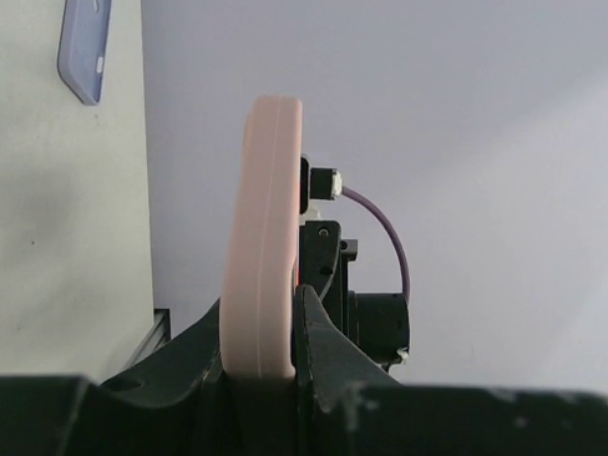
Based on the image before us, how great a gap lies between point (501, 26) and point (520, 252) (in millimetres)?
368

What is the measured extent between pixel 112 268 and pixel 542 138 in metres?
0.687

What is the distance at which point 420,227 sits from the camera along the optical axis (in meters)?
0.828

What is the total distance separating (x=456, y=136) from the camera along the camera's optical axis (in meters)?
0.796

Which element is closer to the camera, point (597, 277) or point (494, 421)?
point (494, 421)

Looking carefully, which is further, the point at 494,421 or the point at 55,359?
the point at 55,359

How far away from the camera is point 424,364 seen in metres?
0.887

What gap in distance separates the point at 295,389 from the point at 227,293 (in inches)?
0.83

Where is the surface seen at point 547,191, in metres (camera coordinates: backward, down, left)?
(-0.826, -0.061, -0.407)

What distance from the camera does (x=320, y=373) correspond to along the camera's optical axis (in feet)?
0.261

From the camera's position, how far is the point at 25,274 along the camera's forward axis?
0.397 meters

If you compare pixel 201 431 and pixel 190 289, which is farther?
pixel 190 289

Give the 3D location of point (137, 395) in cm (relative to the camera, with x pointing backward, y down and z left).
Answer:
(-6.5, 2.3, 2.2)

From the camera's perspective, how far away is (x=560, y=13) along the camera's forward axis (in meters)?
0.763

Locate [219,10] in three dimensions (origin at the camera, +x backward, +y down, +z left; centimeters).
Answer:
(-74.1, -32.9, 12.8)

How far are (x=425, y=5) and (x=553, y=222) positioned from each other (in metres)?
0.416

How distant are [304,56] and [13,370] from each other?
1.914ft

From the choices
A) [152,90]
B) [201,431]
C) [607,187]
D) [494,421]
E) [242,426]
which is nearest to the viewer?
[494,421]

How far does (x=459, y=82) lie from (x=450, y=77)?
0.053ft

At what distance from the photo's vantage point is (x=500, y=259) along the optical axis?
849 millimetres

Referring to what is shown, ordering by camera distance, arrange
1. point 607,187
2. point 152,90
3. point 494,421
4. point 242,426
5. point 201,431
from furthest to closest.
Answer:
point 607,187 > point 152,90 > point 242,426 > point 201,431 > point 494,421

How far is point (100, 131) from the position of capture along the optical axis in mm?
550

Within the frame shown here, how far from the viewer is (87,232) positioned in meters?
0.519
